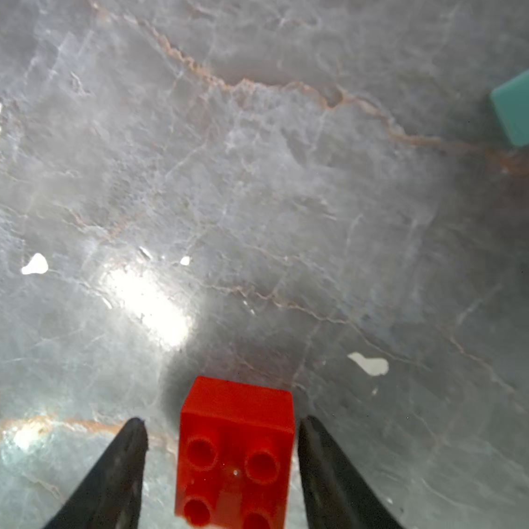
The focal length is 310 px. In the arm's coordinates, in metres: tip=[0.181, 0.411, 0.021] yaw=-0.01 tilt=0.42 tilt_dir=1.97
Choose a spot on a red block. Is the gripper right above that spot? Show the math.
Red block: at (236, 423)
Going straight down, the gripper lands at: (225, 426)
Offset right in the image ≈ 0.005 m
Offset up in the image ≈ 0.008 m
Image right, in the arm's axes = (cos(yaw), sin(yaw)) = (cos(-0.01), sin(-0.01)) = (1.000, -0.010)
Image up, in the arm's axes = (-sin(yaw), cos(yaw)) = (0.010, 1.000)
Move = offset right · image right + offset up · image up = 0.005 · (1.000, -0.010) + 0.008 · (0.010, 1.000) = (0.005, 0.008) m
New position = tip + move = (0.181, 0.411) + (0.005, 0.008) = (0.186, 0.419) m
Distance to move = √(0.005² + 0.008²) = 0.009 m
Lined up (within 0.02 m)? 0.009 < 0.02, so yes
